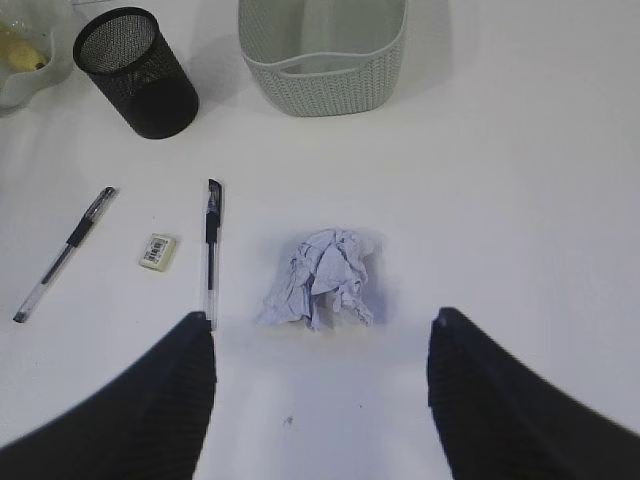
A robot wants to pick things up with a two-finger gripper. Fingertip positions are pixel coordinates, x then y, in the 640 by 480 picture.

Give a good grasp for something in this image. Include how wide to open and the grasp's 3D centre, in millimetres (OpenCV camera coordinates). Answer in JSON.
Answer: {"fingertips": [[275, 285], [380, 283]], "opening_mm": 89, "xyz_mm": [4, 53, 408]}

